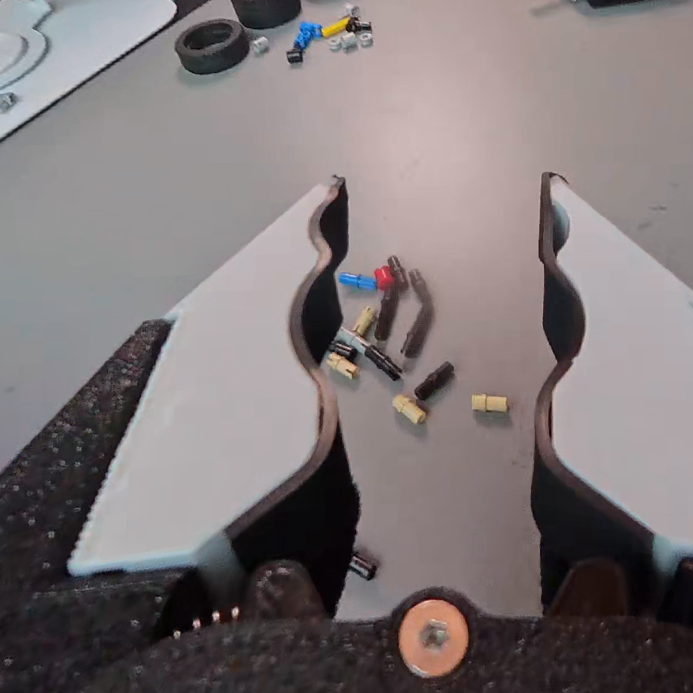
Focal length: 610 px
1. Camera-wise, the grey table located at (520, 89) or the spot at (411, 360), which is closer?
The spot at (411, 360)
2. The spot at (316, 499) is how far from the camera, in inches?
3 in
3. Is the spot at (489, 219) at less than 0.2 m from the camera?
No
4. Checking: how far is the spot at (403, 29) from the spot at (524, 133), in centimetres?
13 cm
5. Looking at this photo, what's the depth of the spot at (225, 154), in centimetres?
32 cm
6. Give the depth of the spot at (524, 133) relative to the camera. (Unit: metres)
0.28 m
